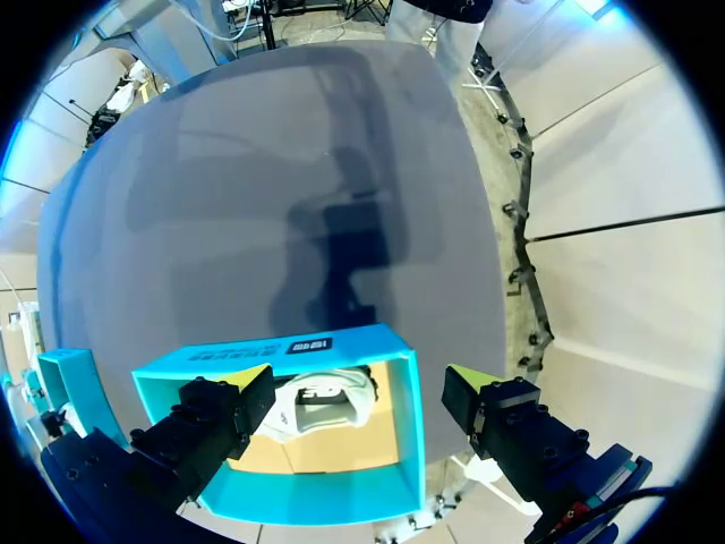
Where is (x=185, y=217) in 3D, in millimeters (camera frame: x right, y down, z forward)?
(-313, -108, 333)

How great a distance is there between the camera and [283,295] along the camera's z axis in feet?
1.156

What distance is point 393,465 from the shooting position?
1.178 ft

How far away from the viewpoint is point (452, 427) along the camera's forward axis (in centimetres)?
38.3

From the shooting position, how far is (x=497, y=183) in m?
1.226

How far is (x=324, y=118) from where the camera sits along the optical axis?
35.9cm

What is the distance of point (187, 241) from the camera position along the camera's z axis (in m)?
0.334

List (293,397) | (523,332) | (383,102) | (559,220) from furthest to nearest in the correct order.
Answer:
(523,332) > (559,220) > (383,102) > (293,397)

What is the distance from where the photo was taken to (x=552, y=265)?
0.958 m

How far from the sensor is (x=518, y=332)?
1242mm

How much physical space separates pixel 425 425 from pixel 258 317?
355 mm

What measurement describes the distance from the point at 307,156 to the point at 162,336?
1.386 ft

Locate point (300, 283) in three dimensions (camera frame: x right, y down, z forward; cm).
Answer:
(-9.1, 1.0, 35.5)

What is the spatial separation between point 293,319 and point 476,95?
1.915 metres

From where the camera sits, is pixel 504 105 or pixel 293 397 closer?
pixel 293 397

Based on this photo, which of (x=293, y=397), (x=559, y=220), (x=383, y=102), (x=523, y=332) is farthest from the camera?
(x=523, y=332)

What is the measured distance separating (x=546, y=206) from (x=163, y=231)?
153.2 cm

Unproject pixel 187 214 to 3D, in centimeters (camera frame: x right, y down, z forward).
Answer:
(-30.8, -11.1, 33.4)

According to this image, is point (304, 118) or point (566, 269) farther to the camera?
point (566, 269)

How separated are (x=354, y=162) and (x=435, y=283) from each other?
0.240 m

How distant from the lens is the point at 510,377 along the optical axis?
124.6 centimetres

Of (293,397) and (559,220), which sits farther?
(559,220)

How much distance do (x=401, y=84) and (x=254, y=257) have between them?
1.472 feet
